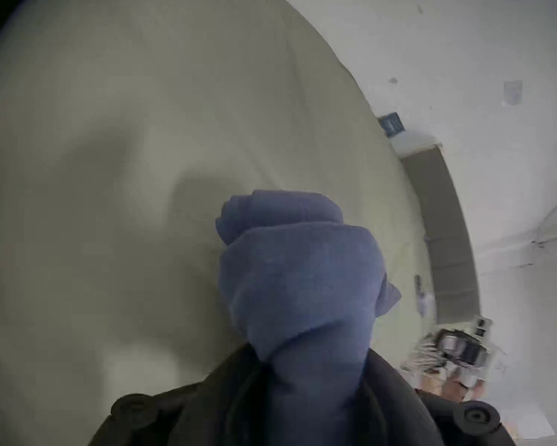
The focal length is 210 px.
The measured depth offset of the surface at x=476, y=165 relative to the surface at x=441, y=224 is 16.9 centimetres.
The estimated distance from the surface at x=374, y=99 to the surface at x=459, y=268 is 105.1 centimetres.
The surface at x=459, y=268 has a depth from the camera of 84.5 centimetres.
